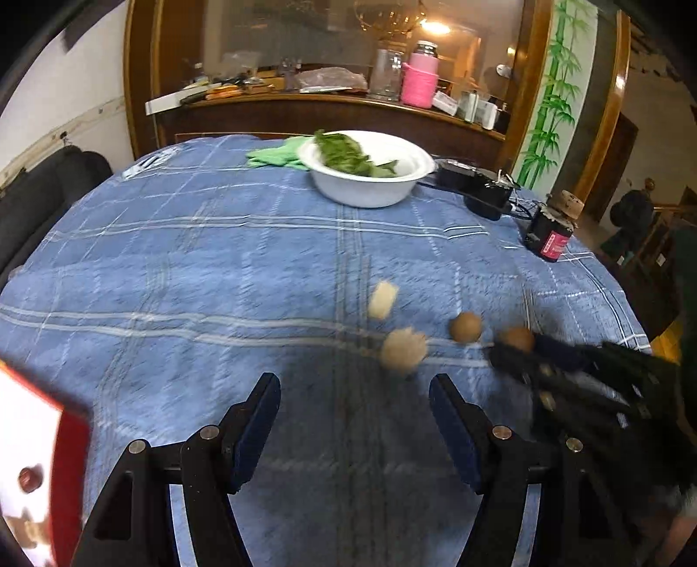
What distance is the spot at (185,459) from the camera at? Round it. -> Maybe 6 cm.
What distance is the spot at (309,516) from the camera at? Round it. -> Maybe 10 cm.
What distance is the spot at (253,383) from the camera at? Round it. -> Maybe 14 cm.
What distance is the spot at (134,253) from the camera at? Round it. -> Maybe 19 cm.
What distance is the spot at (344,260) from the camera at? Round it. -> Maybe 21 cm.
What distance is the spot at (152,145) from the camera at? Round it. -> Maybe 83 cm.
